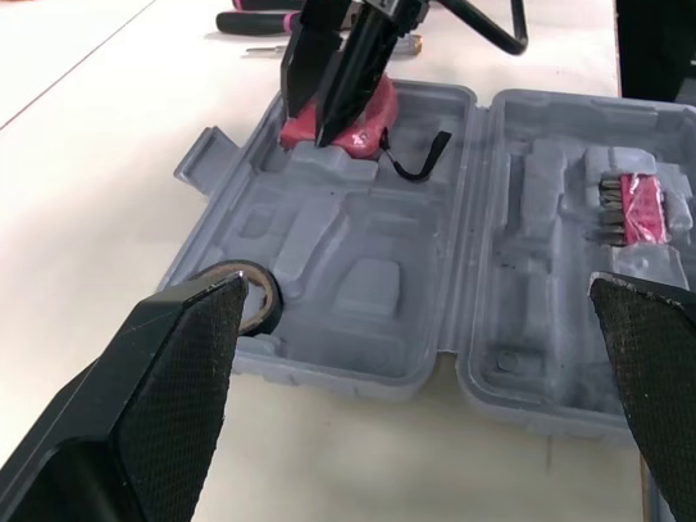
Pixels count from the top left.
What's the distance to the point at (199, 123) from the camera position?
[a] 32.2 cm [b] 16.3 cm [c] 8.2 cm
Answer: a
Depth reading at the point at (476, 489)?
[a] 32.8 cm [b] 17.3 cm [c] 62.2 cm
Answer: b
distance camera the point at (604, 189)
[a] 51.3 cm [b] 24.8 cm
Answer: b
What is the distance between the camera and the point at (305, 86)?
[a] 27.5 cm [b] 53.9 cm [c] 206.8 cm [d] 105.6 cm
Answer: a
Give me the direct distance from the point at (467, 121) to the point at (306, 155).
[a] 9.1 cm [b] 21.1 cm [c] 13.8 cm
Answer: a
